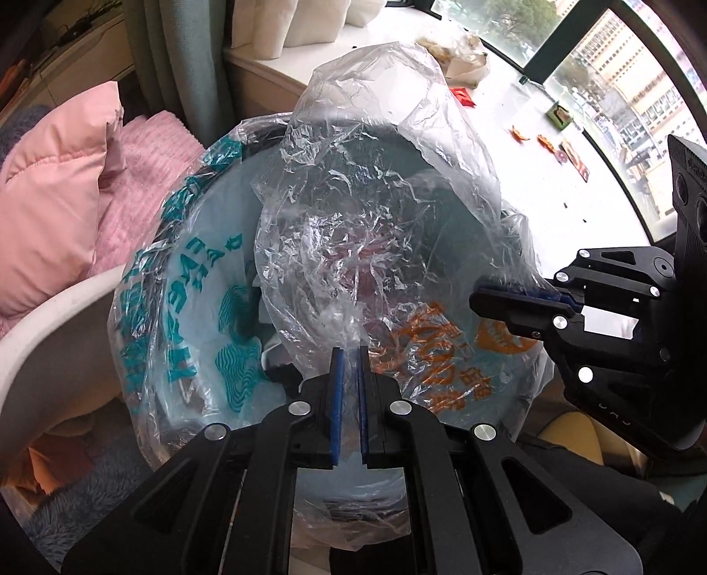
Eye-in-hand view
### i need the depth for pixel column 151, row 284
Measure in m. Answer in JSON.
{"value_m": 0.101}

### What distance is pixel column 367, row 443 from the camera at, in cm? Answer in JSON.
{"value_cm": 6.7}

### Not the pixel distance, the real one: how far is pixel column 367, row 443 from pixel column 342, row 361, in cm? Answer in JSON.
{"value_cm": 4.0}

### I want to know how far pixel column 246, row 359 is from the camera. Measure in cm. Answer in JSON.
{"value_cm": 18.7}

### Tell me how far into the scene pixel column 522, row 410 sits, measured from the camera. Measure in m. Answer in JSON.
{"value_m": 0.126}

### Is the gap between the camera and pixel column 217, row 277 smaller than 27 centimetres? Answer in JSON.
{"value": true}

